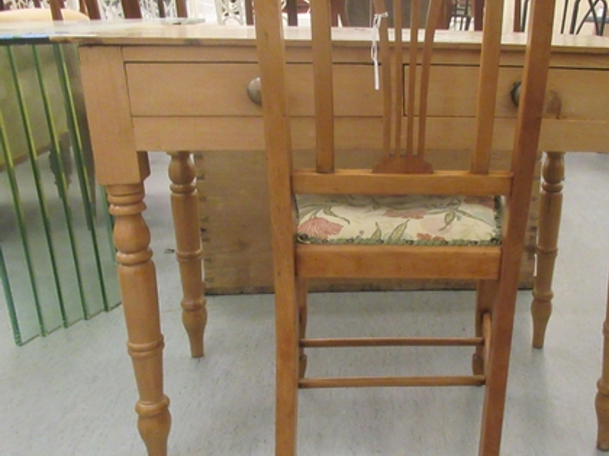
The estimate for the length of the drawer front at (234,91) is 0.4 m.
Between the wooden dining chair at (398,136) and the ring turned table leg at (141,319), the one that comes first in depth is the wooden dining chair.
